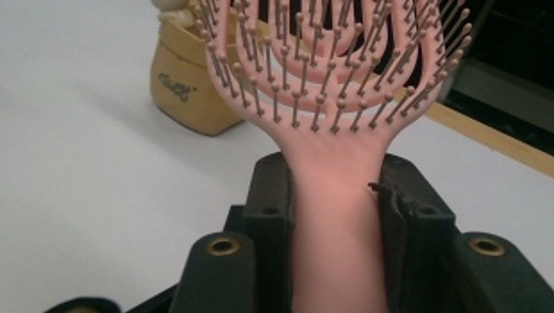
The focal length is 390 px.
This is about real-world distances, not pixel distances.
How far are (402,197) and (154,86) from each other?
0.271 metres

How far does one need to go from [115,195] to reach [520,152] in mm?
419

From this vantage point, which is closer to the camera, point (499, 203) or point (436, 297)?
point (436, 297)

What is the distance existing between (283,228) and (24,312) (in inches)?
6.54

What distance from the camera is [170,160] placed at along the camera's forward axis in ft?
0.910

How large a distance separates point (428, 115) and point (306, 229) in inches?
16.05

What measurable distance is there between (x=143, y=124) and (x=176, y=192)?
7.9cm

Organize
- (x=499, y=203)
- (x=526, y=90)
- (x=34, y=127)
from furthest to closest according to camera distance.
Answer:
(x=526, y=90) > (x=499, y=203) > (x=34, y=127)

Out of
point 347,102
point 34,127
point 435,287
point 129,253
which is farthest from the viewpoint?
point 34,127

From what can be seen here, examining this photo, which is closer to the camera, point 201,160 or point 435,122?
point 201,160

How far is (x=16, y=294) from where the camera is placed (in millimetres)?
183

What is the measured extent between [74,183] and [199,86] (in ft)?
0.335

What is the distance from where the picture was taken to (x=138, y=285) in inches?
7.76

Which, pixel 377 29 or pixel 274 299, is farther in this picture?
pixel 377 29

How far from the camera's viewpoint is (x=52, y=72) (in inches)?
13.26

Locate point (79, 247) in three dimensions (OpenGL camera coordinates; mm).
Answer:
(-103, -48, -208)

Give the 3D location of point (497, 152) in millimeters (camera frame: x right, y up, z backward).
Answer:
(223, 4, -379)

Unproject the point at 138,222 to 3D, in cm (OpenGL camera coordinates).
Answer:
(-8.0, -3.8, -22.9)

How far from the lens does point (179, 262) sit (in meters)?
0.213

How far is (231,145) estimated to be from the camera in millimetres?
304

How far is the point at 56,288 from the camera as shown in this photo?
188 mm

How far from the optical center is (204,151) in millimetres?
292

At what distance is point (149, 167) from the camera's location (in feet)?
0.875
